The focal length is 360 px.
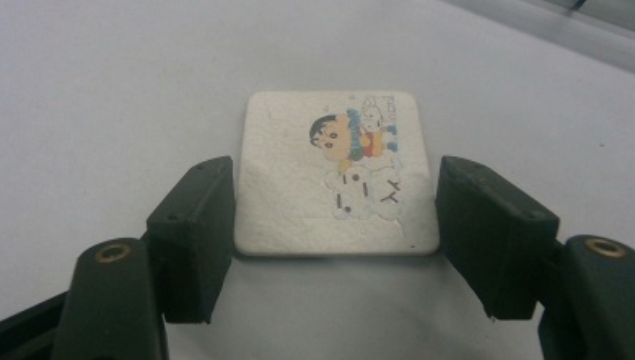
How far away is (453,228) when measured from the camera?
86 mm

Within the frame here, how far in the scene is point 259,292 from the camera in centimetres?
9.7

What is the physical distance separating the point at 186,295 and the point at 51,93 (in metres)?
0.108

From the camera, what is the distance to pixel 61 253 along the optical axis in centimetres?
10.0

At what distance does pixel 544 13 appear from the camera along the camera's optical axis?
15.3 cm

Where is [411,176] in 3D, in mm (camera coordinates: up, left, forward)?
(1, -25, 95)

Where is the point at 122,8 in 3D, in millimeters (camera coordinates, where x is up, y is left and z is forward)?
(72, 82, 148)

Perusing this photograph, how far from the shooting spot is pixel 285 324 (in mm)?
93

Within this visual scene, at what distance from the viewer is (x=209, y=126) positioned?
0.122m

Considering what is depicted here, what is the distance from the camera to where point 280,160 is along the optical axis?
0.317 ft

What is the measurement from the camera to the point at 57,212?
10.6 cm

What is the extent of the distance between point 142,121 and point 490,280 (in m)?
0.116

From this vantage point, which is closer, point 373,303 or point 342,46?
point 373,303

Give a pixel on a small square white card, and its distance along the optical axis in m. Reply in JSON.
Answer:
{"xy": [332, 175], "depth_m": 0.094}

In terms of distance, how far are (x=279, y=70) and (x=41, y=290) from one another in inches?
4.04

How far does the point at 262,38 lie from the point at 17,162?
96 mm

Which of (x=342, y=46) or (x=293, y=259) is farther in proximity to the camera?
(x=342, y=46)
